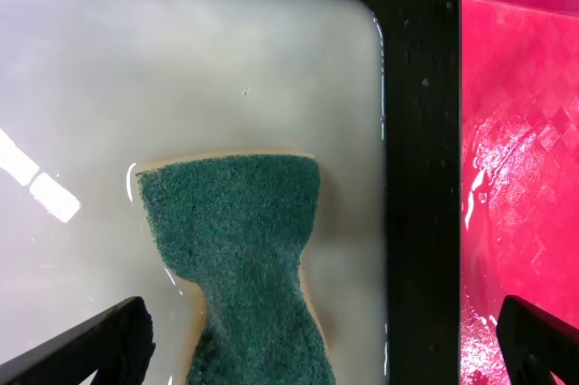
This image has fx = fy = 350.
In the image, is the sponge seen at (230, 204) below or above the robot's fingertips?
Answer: Above
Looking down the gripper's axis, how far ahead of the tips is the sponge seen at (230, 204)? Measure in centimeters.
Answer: 2.2
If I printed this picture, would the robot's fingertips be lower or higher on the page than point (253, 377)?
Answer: Higher
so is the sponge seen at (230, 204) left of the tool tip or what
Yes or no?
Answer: Yes
